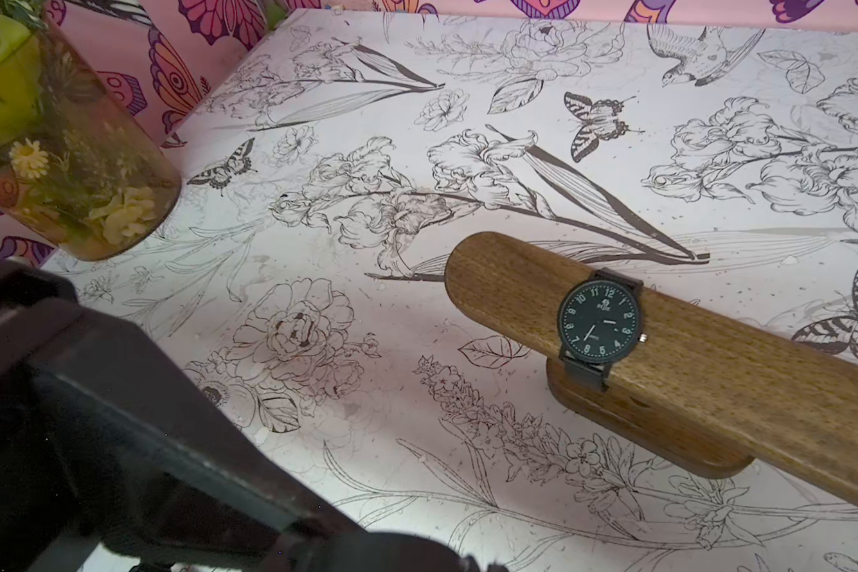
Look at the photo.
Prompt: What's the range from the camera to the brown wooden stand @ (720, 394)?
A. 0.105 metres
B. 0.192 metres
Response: B. 0.192 metres

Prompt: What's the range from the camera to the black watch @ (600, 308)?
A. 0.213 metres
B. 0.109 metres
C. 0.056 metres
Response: A. 0.213 metres

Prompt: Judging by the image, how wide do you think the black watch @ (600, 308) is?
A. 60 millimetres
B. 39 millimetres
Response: B. 39 millimetres

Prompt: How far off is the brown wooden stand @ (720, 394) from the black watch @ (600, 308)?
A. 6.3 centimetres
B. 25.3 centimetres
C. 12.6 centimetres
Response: A. 6.3 centimetres

